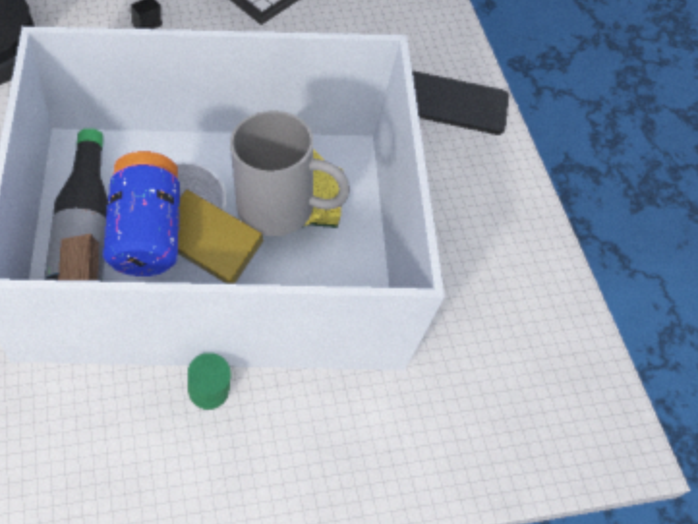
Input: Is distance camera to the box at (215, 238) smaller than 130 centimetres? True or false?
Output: true
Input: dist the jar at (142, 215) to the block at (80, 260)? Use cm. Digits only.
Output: 10.6
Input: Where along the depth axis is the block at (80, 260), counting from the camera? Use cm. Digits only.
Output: 80.6
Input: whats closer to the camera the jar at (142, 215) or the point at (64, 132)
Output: jar at (142, 215)
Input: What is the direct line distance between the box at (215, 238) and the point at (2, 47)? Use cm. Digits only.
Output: 39.9
